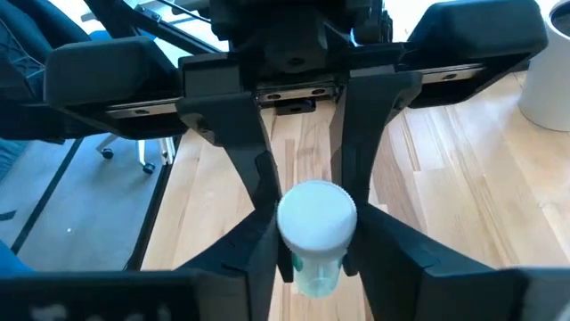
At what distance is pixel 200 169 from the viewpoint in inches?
19.62

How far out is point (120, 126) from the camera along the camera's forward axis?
118mm

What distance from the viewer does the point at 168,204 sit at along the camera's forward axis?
1.543ft

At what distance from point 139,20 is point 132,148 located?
160.4 cm

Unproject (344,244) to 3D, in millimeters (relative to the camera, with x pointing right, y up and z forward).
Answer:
(16, -26, 89)

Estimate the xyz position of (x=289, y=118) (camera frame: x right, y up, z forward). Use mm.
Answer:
(-2, 77, 522)

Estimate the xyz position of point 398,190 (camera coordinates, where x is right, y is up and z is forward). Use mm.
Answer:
(149, -41, 399)

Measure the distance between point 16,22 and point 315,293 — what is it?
4.333 feet

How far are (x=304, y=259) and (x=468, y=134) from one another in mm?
425

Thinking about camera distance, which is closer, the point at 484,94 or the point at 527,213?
the point at 527,213

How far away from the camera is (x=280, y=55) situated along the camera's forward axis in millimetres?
104

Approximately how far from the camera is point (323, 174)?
439 millimetres

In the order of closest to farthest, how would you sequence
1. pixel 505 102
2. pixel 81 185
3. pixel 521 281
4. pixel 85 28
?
1. pixel 521 281
2. pixel 505 102
3. pixel 85 28
4. pixel 81 185

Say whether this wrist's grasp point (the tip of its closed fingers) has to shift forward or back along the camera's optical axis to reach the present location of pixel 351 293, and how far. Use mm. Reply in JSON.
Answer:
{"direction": "forward", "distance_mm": 228}

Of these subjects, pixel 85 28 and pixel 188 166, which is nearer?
pixel 188 166

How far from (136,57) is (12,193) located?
244.9 cm

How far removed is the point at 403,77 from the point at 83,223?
1901 mm

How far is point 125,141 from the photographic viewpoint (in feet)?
6.124

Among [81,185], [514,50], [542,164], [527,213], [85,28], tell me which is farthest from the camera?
[81,185]

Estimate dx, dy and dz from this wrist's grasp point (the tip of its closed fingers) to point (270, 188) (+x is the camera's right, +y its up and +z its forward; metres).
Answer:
(-0.019, 0.007, 0.006)

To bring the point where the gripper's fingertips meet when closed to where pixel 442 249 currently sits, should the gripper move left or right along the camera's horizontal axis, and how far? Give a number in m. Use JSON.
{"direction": "right", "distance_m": 0.025}

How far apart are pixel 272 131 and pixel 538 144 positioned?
393 millimetres

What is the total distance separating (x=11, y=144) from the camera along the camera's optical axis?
1.965m

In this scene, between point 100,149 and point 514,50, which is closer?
point 514,50

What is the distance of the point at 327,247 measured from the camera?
0.087 m

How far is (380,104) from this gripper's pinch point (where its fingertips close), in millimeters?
48

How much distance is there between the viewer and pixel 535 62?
367 mm
